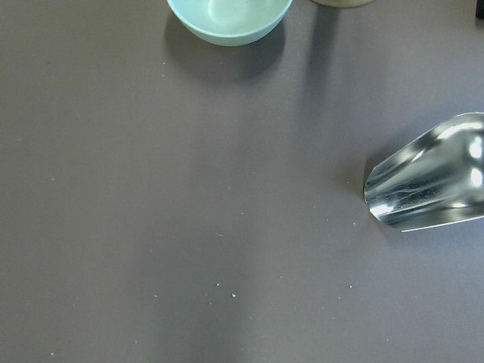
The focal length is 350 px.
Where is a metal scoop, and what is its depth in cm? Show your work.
Pixel: (427, 185)
Edges: (421, 136), (435, 226)
Apparent span = √((435 - 421)² + (226 - 136)²) = 91 px
Actual span ≈ 9.2 cm
Depth = focal length · actual span / apparent span = 350 · 9.2 / 91 = 35.4 cm
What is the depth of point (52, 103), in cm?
38.6
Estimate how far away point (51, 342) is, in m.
0.352
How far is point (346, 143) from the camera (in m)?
0.372
